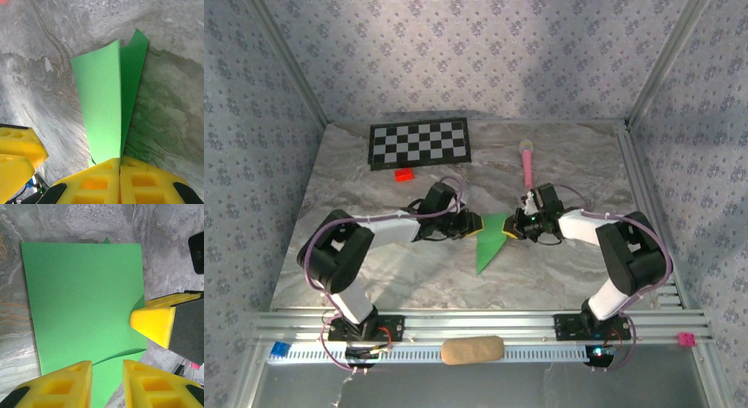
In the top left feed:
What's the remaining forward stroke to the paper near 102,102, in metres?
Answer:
0.047
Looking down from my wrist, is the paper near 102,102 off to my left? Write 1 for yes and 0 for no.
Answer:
1
